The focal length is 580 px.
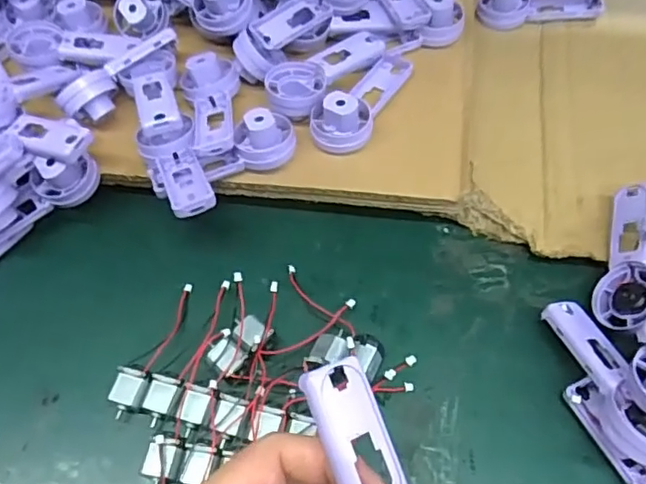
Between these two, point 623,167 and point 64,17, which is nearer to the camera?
point 623,167

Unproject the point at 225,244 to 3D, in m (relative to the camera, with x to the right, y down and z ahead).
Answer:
(-0.063, 0.002, 0.374)

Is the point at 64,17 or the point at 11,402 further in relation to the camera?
the point at 64,17

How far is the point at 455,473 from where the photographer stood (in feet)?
0.99

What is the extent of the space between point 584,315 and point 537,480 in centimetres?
9.5

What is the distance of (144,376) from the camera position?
1.041ft

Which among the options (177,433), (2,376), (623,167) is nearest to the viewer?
(177,433)

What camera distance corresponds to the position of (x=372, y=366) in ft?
1.04

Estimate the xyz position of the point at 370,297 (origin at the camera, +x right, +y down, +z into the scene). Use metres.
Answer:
(0.029, 0.034, 0.354)

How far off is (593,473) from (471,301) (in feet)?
0.36

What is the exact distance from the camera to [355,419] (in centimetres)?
20.7

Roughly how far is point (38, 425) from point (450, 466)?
22.5 cm

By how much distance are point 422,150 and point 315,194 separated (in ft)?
0.25

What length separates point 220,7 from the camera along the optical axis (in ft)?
1.25

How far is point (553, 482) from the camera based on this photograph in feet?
0.97

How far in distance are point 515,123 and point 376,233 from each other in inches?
5.00

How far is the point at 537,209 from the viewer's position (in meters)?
0.37

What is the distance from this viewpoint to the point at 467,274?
0.36 metres

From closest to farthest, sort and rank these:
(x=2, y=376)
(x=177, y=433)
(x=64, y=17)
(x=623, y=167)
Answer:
(x=177, y=433), (x=2, y=376), (x=623, y=167), (x=64, y=17)

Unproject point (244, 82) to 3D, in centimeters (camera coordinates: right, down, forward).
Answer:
(-5.5, -11.3, 40.8)

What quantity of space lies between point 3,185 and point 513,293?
1.032 ft

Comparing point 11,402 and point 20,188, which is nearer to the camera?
point 11,402

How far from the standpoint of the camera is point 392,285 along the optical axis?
35.8 centimetres
